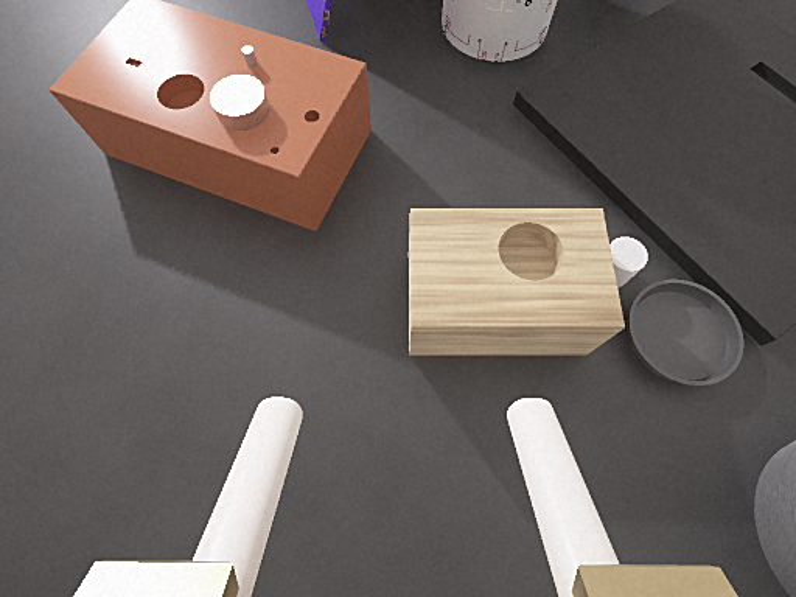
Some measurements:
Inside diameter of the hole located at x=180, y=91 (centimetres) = 2.5
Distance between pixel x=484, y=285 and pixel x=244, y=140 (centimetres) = 13.8
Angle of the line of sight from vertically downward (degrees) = 22
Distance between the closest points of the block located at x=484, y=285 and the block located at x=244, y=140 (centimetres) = 5.5
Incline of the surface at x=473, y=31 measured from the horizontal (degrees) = 90
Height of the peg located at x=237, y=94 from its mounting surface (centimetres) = 1.0
